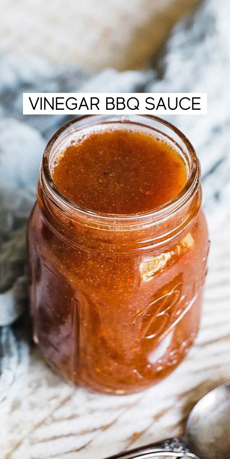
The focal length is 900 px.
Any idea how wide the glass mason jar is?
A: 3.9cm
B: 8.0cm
B

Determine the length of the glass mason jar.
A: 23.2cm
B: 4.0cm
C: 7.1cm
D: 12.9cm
D

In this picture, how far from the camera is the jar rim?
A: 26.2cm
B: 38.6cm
B

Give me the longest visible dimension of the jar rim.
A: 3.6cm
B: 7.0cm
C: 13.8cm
B

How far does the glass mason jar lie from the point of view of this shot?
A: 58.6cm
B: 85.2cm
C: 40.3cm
C

